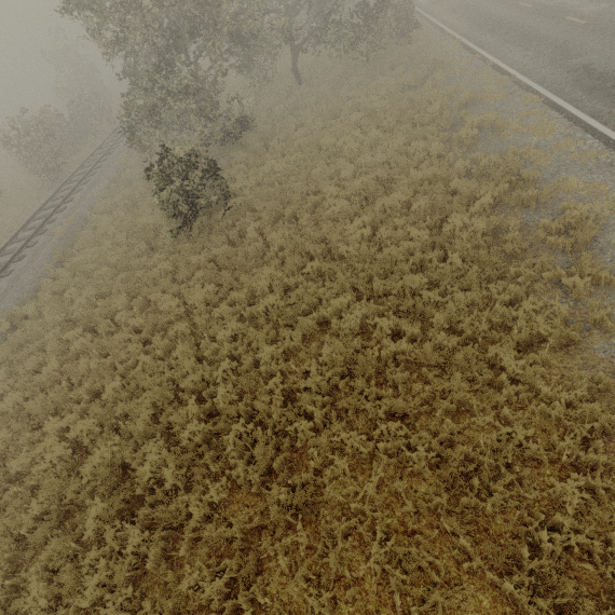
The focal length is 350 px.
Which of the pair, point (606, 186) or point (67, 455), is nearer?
point (67, 455)

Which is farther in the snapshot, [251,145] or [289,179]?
[251,145]

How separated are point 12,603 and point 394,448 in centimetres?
708

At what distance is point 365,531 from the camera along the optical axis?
5244 millimetres

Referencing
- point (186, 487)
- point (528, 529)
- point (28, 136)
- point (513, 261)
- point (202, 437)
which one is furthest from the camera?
point (28, 136)

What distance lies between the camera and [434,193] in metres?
10.2

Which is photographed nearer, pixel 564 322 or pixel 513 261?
pixel 564 322

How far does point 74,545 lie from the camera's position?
19.7ft

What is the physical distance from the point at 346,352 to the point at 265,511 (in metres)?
3.45

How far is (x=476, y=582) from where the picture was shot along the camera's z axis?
4.59m

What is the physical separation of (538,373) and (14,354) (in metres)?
13.6

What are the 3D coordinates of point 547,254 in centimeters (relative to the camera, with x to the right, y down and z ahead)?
(493, -109, 735)

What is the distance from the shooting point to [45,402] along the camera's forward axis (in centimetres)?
855

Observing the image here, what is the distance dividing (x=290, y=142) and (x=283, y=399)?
12.6 metres

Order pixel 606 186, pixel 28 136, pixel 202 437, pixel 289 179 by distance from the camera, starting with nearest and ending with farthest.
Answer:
pixel 202 437 → pixel 606 186 → pixel 289 179 → pixel 28 136

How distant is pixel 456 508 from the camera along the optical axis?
5.20 meters

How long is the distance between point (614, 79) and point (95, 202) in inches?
869

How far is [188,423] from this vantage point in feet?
24.1

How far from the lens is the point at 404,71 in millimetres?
18688

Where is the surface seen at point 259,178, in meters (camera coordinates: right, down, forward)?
(-2.03, -5.39, 14.56)

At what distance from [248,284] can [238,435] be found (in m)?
4.15

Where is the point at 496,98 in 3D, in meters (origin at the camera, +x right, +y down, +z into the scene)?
(7.05, -7.78, 13.42)

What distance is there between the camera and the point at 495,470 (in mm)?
5413
